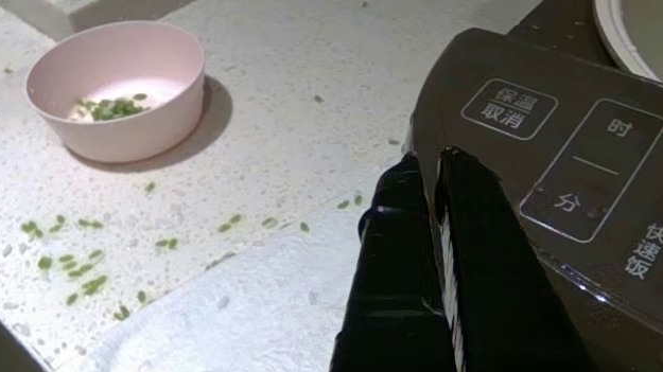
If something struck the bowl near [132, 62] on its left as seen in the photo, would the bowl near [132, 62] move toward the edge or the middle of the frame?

the middle

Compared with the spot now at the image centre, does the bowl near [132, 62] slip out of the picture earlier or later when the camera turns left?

later

